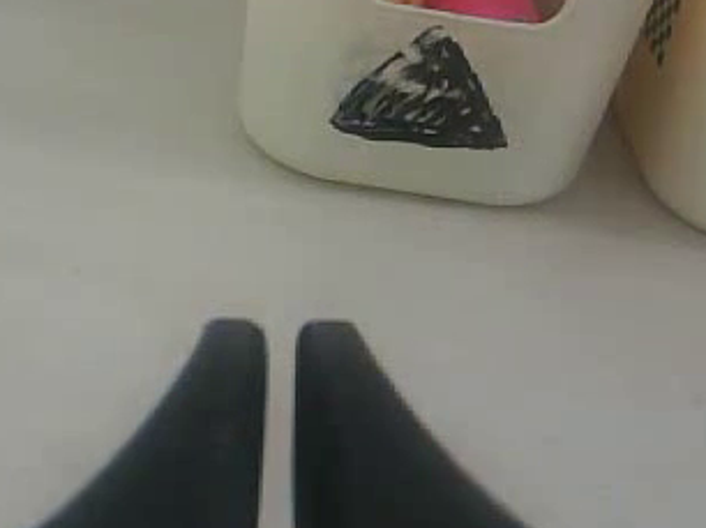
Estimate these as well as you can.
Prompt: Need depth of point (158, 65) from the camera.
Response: About 54.3 cm.

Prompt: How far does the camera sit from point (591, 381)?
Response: About 41.8 cm.

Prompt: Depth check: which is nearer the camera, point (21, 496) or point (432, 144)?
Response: Point (21, 496).

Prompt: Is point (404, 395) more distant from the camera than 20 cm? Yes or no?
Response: Yes.

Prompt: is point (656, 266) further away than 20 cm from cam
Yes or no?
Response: Yes.

